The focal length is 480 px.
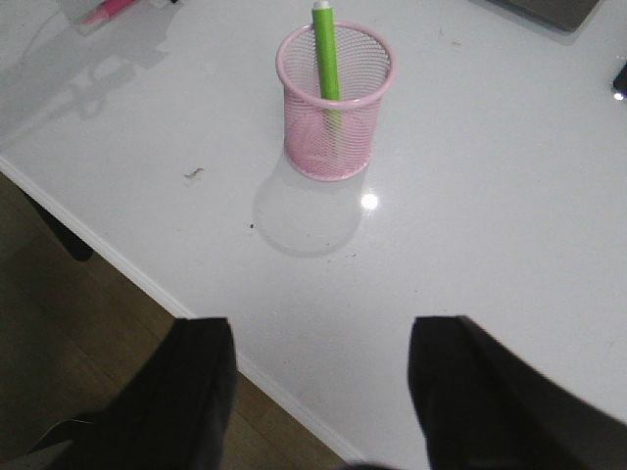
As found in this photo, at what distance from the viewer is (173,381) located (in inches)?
3.51

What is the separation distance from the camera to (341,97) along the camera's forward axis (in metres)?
0.419

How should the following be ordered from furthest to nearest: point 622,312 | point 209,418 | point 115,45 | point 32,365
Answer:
point 32,365 → point 115,45 → point 622,312 → point 209,418

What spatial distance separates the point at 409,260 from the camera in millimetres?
389

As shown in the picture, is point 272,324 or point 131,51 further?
point 131,51

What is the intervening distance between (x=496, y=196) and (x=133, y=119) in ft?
1.103

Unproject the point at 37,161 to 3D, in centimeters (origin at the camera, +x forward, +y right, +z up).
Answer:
(42.8, -24.0, 5.5)

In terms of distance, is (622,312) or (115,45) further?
(115,45)

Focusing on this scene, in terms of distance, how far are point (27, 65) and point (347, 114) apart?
1.131ft

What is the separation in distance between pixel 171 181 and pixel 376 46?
0.670 feet

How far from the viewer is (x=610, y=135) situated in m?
0.457

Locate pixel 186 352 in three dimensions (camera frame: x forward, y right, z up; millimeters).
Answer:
(98, -25, -26)

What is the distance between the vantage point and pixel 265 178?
16.72 inches

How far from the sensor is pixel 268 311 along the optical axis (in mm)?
366

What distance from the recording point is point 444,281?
0.381 meters

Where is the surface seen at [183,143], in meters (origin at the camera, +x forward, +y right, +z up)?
(0.441, -0.116, 0.073)

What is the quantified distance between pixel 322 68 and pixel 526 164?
8.14 inches

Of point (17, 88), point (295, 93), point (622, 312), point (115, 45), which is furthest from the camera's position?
point (115, 45)

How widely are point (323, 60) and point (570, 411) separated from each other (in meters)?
0.335

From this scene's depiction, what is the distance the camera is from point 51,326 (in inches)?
45.51

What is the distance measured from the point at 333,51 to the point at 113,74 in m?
0.241

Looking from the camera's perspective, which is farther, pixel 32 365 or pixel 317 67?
pixel 32 365

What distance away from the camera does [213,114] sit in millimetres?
459
